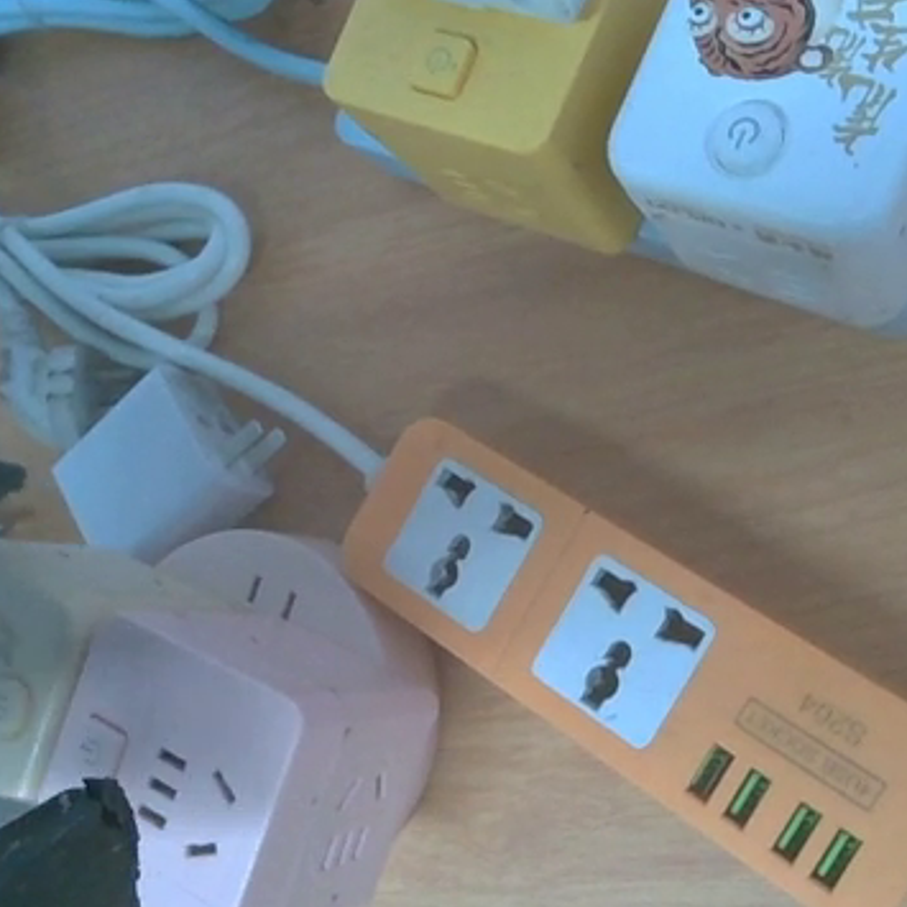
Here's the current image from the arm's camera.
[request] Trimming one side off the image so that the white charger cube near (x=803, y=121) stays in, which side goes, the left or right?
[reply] left
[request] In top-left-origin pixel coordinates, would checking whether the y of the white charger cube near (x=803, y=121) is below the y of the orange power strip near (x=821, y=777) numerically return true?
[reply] yes
